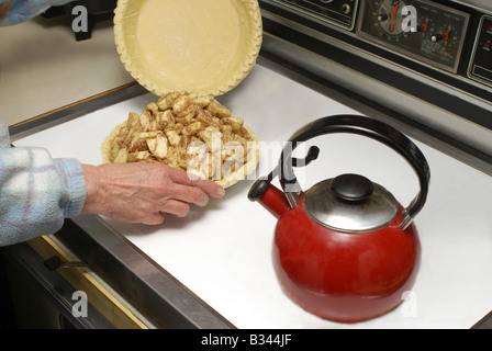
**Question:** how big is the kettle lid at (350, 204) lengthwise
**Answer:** About 11.3 centimetres, I think.

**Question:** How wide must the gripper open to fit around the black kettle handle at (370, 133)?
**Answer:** Roughly 16.4 centimetres.

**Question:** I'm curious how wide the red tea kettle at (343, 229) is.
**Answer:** I'd say 16.9 centimetres.

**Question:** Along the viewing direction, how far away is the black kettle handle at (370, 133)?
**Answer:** Close to 100.6 centimetres.

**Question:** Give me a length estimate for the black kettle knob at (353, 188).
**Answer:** Roughly 5.2 centimetres.

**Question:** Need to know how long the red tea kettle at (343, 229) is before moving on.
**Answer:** Roughly 25.2 centimetres.

